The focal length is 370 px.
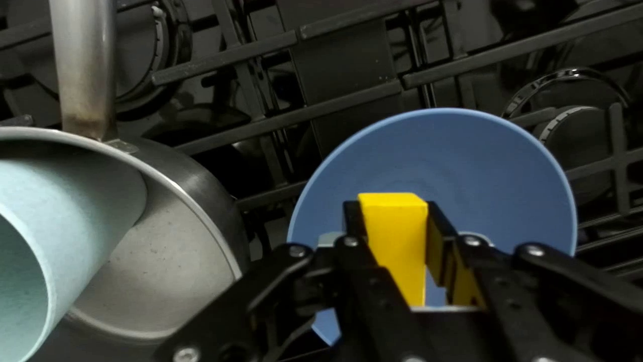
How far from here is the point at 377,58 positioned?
10.30 inches

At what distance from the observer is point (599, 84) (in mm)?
290

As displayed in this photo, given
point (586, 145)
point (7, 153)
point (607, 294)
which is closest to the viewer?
point (607, 294)

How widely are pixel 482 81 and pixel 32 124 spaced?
32.3cm

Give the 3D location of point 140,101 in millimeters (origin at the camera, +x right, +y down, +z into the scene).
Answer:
(-139, -61, 279)

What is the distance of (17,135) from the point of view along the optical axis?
0.513 ft

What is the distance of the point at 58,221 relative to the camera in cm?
15.1

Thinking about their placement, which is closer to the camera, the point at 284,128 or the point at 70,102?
the point at 70,102

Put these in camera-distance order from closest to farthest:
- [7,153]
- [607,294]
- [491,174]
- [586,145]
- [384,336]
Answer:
[384,336], [607,294], [7,153], [491,174], [586,145]

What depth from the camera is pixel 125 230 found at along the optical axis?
0.22m

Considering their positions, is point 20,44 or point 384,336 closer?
point 384,336

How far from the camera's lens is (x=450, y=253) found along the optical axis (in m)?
0.13

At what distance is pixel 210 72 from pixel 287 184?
98 mm

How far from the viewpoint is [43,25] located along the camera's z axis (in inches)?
9.32

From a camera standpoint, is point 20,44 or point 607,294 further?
point 20,44

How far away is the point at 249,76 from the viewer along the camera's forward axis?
251mm

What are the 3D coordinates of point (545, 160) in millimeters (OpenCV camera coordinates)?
(123, -13, 205)

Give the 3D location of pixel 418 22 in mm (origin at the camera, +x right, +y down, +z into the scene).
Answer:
(66, -112, 258)

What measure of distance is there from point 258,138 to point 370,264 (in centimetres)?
17.7

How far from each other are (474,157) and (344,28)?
11.9cm

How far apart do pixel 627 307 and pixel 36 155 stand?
0.23 m

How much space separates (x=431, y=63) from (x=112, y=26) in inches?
7.74

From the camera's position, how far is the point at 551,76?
28.8 cm
